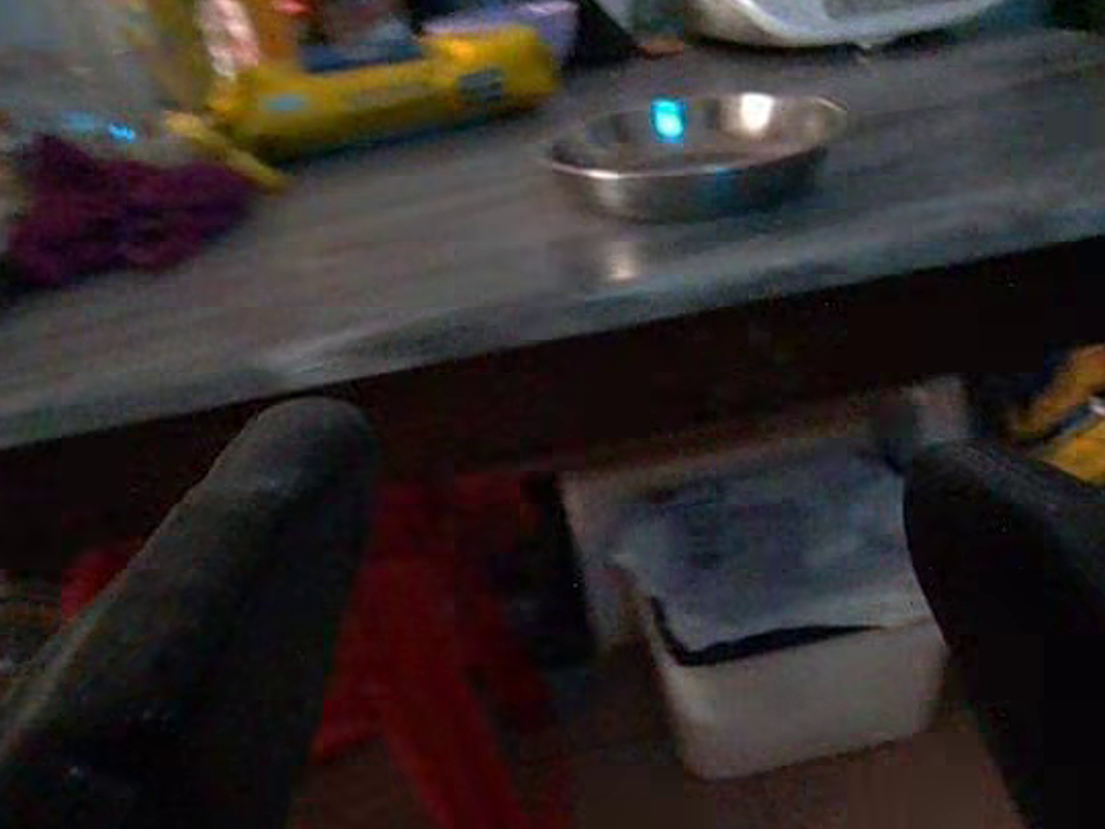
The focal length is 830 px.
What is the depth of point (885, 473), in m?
0.915
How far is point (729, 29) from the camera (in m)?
0.725
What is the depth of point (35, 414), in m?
0.323
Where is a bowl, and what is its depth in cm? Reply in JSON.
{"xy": [704, 138], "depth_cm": 45.3}
